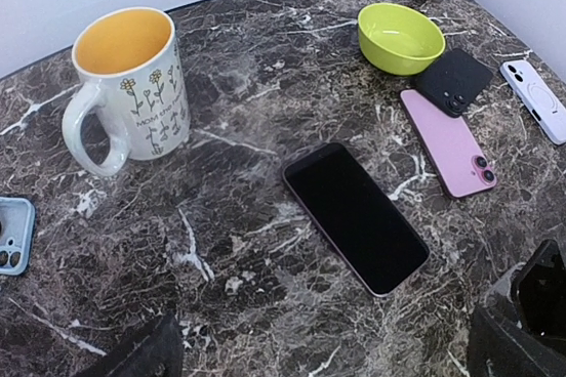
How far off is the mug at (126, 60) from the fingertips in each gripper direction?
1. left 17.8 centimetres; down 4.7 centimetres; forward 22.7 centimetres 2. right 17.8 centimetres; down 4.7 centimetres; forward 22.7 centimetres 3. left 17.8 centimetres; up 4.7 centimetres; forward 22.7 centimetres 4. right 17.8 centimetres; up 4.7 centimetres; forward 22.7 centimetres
3.
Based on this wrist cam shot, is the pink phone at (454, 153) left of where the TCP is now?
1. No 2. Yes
1.
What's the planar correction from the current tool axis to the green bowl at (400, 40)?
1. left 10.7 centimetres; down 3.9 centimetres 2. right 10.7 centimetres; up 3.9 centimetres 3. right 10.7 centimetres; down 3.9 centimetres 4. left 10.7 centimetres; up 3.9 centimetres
2.
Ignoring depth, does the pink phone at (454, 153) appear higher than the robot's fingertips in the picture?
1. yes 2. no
1.
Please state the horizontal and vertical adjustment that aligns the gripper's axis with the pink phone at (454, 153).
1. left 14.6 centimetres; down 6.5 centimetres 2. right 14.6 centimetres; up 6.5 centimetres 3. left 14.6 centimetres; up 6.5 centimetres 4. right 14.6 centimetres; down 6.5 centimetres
4.
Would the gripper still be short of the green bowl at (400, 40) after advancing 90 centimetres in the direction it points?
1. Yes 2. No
2.
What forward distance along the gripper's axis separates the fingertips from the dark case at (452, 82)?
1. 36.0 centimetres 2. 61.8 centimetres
1.
